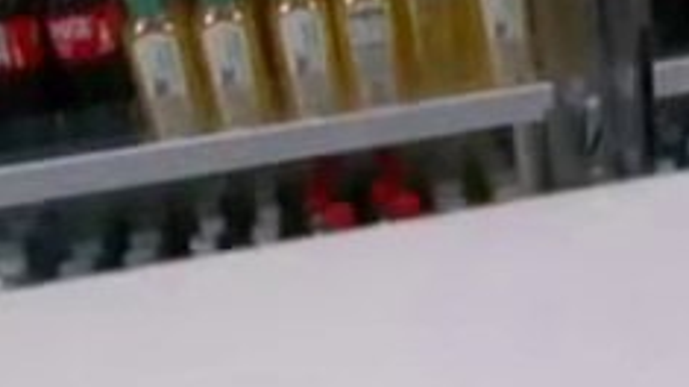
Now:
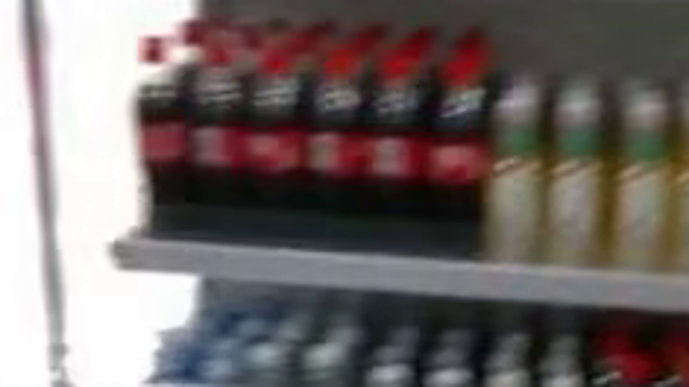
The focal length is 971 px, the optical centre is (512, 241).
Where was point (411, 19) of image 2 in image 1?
out of view
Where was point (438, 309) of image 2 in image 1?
[115, 203]
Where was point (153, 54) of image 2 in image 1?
out of view
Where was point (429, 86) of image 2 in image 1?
out of view
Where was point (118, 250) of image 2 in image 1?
out of view
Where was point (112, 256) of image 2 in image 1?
out of view
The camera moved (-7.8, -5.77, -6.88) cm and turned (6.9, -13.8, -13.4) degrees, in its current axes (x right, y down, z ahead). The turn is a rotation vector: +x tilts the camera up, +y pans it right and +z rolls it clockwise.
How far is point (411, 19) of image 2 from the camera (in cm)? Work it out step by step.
Match in image 1: out of view, so can't triangulate
Estimated depth: about 139.6 cm
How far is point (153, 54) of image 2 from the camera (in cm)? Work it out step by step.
Match in image 1: out of view, so can't triangulate
Estimated depth: about 114.8 cm
